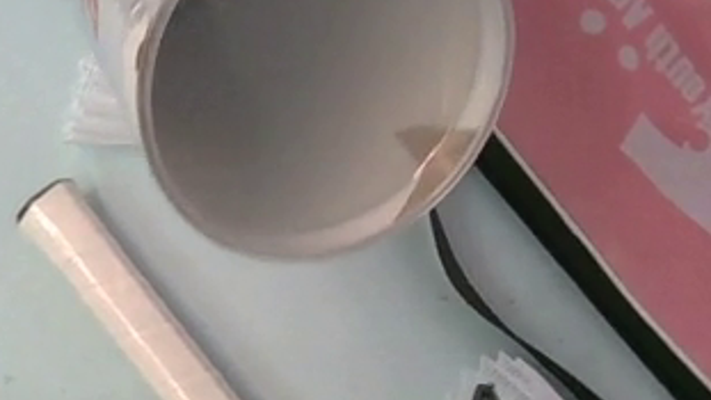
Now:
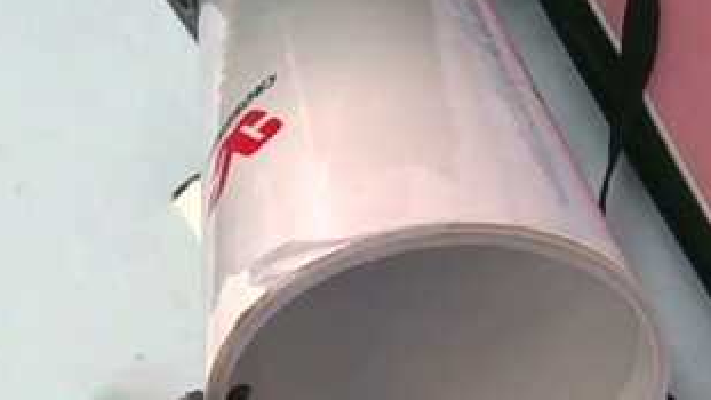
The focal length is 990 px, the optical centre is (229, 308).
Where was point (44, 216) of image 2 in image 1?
out of view
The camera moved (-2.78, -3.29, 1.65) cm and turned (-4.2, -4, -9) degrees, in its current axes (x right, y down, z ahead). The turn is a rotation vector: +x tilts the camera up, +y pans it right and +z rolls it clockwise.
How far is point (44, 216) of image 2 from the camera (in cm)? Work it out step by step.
Same point in image 1: out of view, so can't triangulate
Estimated depth ~ 40.9 cm
